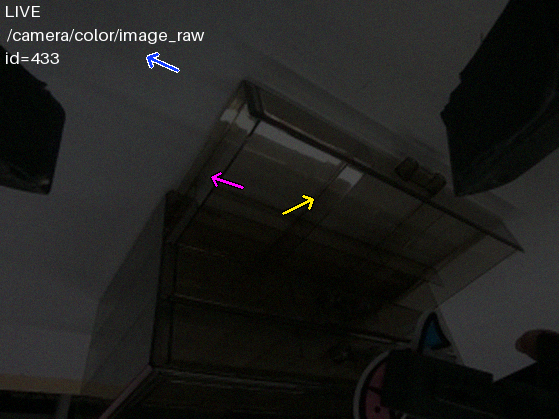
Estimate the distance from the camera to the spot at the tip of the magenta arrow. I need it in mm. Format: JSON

{"result_mm": 197}

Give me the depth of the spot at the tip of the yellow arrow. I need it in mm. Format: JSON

{"result_mm": 250}

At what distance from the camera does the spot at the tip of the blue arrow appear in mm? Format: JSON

{"result_mm": 173}

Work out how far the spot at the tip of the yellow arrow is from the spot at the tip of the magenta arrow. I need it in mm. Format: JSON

{"result_mm": 76}

